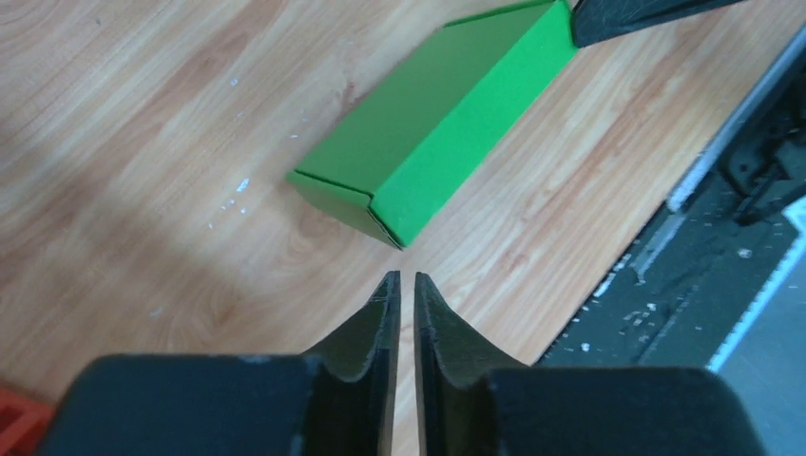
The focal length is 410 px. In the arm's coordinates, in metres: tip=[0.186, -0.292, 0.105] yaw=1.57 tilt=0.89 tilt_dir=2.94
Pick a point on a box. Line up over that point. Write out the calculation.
Box: pixel (381, 173)
Going straight down, the gripper lands at: (367, 258)
Gap right in the image ≈ -0.010 m (measured in the arm's xy plane; from this camera angle, the point appears right of the landing spot)
Gap up in the image ≈ 0.038 m
Image right, in the arm's axes = (cos(yaw), sin(yaw)) = (cos(1.57), sin(1.57)) = (0.001, 1.000)
Image up, in the arm's axes = (-sin(yaw), cos(yaw)) = (-1.000, 0.001)
Move = gap right × image right + gap up × image up = -0.010 × (0.001, 1.000) + 0.038 × (-1.000, 0.001) = (-0.038, -0.010) m
New position = tip + move = (0.186, -0.292) + (-0.038, -0.010) = (0.148, -0.302) m
Length of the move = √((-0.038)² + (-0.010)²) = 0.039 m
Already lined up (within 0.02 m)? 0.039 ≥ 0.02, so no
